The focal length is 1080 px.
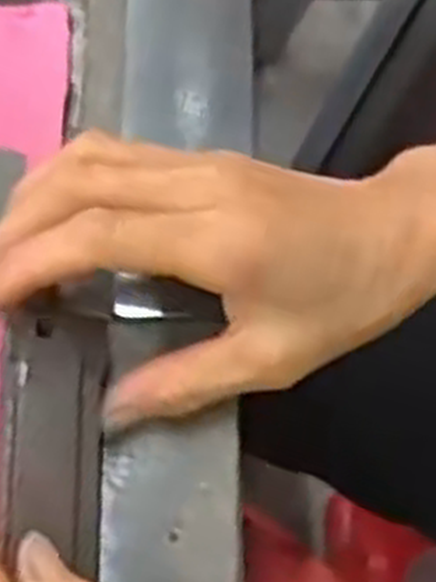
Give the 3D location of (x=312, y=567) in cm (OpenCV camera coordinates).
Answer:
(8.7, 25.6, 102.1)

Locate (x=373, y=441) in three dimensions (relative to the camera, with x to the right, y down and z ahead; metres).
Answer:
(0.082, 0.079, 0.580)

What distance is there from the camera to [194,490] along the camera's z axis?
354 mm

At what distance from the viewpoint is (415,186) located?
359 millimetres

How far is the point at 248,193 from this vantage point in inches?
13.11

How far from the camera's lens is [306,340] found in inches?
13.49

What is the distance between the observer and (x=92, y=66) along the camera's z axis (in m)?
0.42

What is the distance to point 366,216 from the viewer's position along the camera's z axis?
347mm

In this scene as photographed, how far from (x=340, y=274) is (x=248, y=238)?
32 millimetres

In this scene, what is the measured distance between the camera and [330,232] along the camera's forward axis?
0.34 meters

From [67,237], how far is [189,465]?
0.292 feet

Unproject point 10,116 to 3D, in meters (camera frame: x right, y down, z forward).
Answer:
(-0.077, -0.065, 0.394)

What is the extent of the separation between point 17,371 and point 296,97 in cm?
93.6

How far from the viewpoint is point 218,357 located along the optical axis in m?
0.34

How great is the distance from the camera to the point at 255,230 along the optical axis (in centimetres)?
32.4

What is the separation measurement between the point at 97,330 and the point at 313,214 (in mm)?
81
